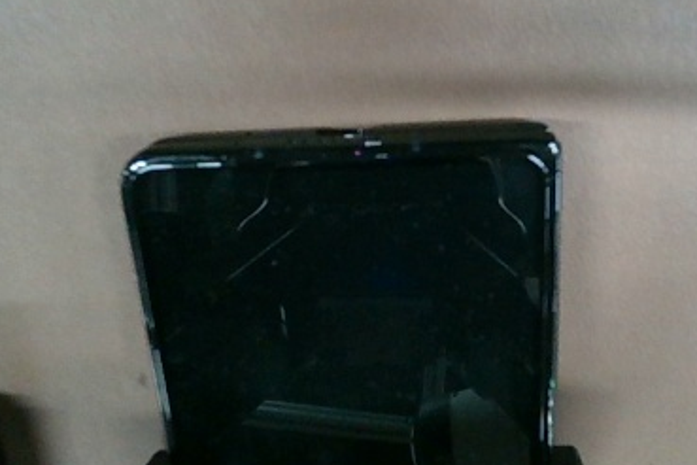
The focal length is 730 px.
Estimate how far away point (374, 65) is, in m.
0.121
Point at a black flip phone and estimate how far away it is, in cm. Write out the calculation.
Location: (346, 284)
Opposite edges: (159, 381), (552, 381)
Size in pixels = 552 - 159 = 393 px
Actual size ≈ 6.8 cm
Depth = focal length × actual size / size in pixels = 730 × 6.8 / 393 = 12.6 cm
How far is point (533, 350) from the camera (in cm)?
12.5
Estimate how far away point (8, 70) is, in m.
0.119
